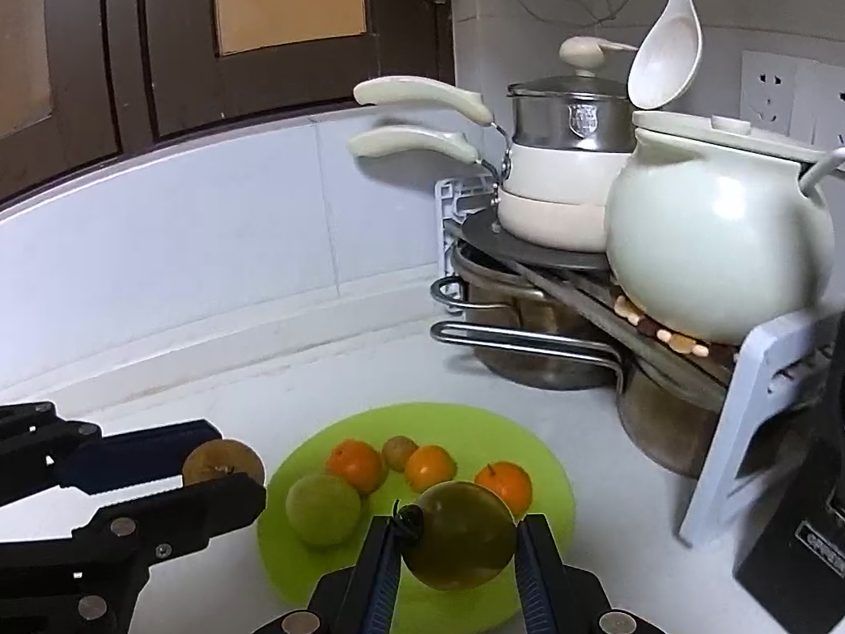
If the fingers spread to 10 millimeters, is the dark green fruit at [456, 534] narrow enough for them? No
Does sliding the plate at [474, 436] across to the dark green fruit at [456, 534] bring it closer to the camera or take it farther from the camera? Closer
